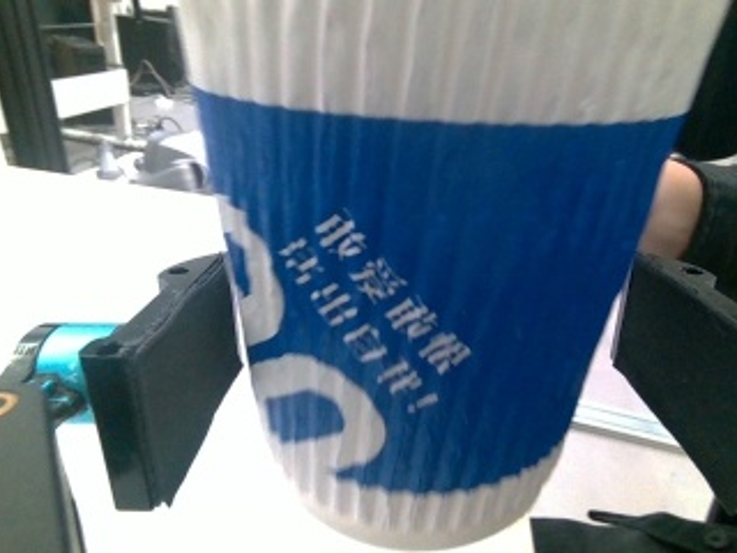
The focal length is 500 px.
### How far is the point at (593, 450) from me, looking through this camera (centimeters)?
Roughly 27.5 cm

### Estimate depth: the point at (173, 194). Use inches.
Roughly 20.8 in

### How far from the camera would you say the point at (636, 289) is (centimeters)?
Roughly 9.5 cm

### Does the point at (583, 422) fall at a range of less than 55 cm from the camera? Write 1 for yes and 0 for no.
1

